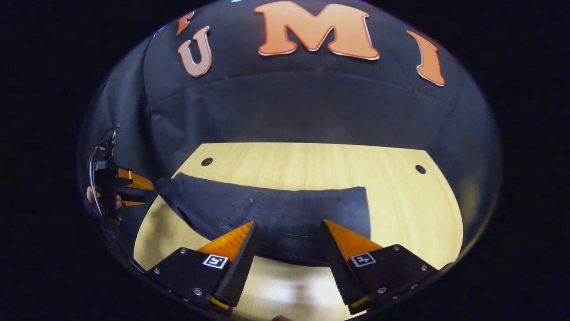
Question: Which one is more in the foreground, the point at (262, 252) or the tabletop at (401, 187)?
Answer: point at (262, 252)

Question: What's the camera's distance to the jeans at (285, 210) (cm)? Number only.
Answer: 27.6

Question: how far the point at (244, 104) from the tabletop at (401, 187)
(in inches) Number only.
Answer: 24.7

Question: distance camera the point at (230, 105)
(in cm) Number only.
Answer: 50.9

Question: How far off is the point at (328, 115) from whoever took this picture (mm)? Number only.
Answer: 469

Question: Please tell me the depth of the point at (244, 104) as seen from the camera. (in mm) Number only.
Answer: 493

